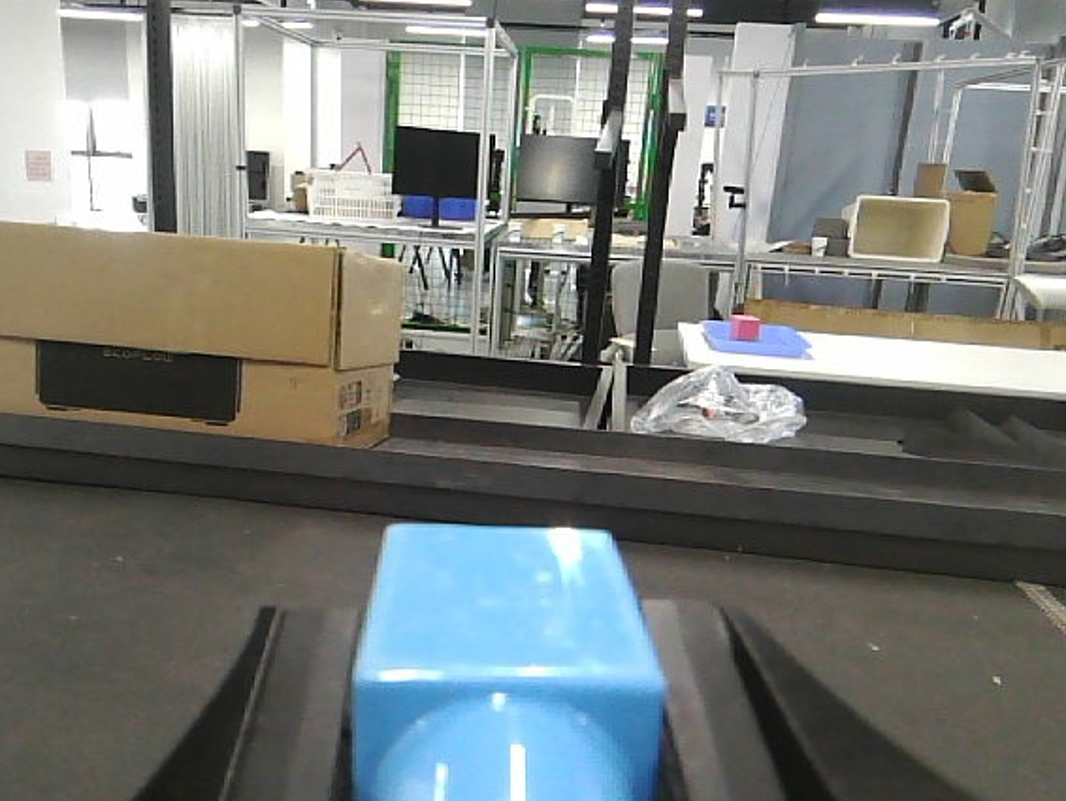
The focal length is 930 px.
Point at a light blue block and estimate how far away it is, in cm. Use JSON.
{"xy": [509, 573], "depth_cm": 10.5}
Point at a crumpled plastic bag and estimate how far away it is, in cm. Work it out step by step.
Location: (720, 402)
Opposite edges: (653, 397), (805, 411)
Size in the image = sqrt((805 - 653)^2 + (411 - 397)^2) = 153 px
Physical size ≈ 25.3 cm
Depth = focal length * physical size / size in the image = 930 * 25.3 / 153 = 153.8 cm
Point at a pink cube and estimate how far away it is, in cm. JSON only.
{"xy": [744, 328], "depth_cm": 213.6}
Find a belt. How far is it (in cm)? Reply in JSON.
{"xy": [102, 585], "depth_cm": 82.8}
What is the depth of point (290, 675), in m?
0.097
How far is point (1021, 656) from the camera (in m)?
0.785
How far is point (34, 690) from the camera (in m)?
0.670
